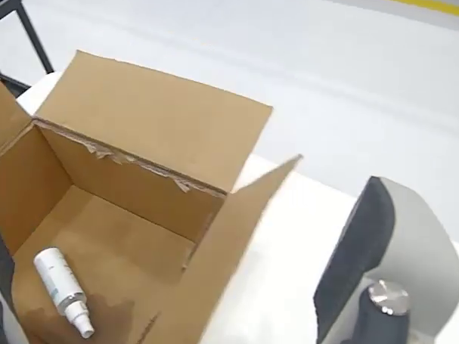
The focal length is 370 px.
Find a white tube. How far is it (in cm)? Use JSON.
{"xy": [66, 294], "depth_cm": 46.1}
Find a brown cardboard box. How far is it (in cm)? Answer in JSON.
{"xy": [124, 172], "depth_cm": 47.4}
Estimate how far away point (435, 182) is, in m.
1.244
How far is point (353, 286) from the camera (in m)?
0.083
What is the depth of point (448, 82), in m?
1.524
